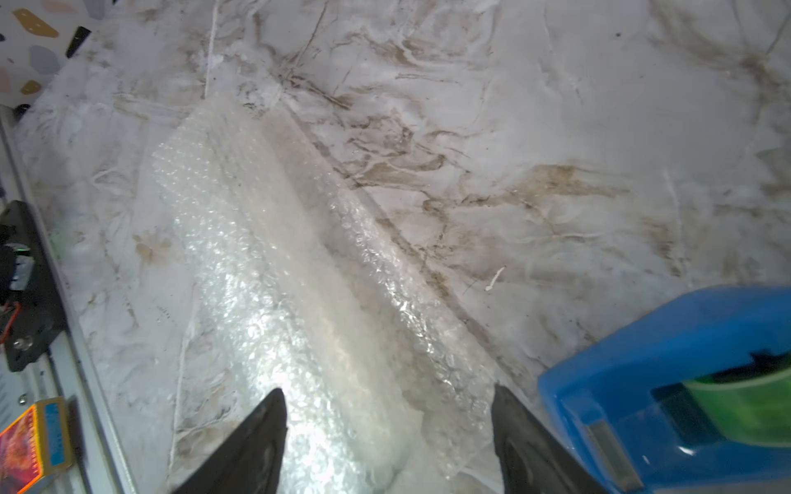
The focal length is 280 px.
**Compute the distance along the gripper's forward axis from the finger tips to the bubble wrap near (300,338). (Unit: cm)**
6.3 centimeters

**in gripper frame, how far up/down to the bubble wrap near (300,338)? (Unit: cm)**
3.3 centimeters down

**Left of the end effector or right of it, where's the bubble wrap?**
Left

